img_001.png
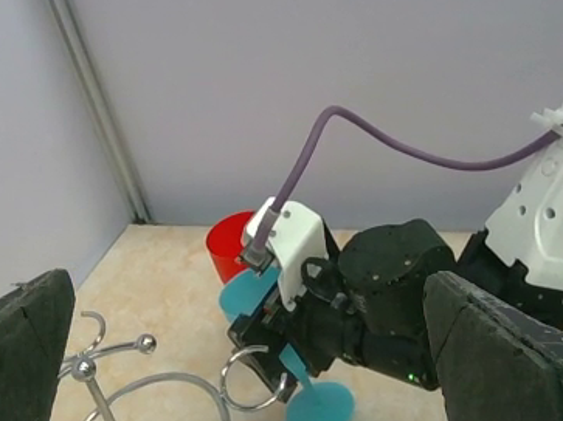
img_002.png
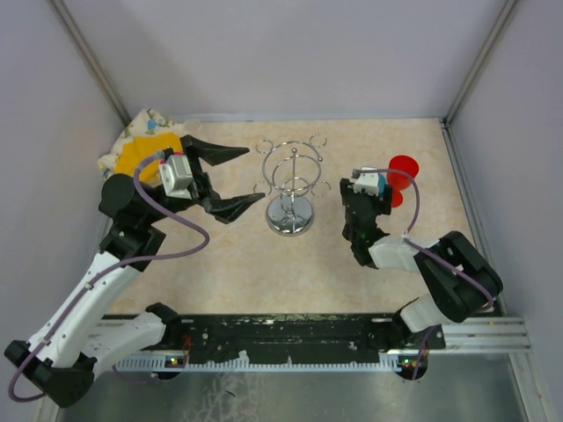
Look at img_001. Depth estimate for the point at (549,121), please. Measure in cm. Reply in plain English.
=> Looking through the camera, the point at (549,121) is about 41cm away.
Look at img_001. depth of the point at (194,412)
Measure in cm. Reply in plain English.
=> Measured from the camera, the point at (194,412) is 68cm away.
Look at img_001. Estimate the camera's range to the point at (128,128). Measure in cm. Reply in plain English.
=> The range from the camera to the point at (128,128) is 100cm.
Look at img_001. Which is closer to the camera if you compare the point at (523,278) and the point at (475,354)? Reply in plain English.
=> Comparing the point at (523,278) and the point at (475,354), the smaller distance from the camera belongs to the point at (475,354).
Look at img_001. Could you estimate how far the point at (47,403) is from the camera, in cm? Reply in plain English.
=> The camera is separated from the point at (47,403) by 13cm.
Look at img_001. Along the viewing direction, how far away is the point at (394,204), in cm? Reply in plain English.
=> Seen from the camera, the point at (394,204) lies at a depth of 93cm.
